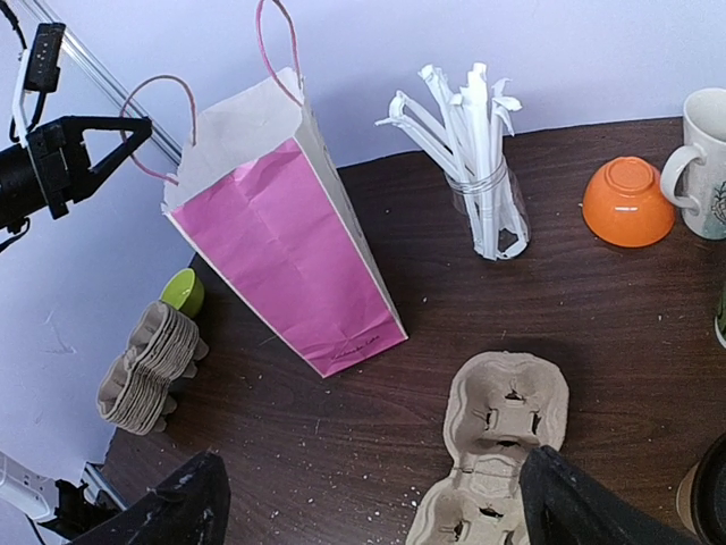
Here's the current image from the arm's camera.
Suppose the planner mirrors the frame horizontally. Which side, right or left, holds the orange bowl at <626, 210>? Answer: left
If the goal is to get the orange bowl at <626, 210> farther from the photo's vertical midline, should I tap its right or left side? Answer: left
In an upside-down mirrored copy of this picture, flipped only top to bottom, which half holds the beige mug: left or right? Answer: right
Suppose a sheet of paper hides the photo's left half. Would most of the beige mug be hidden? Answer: no
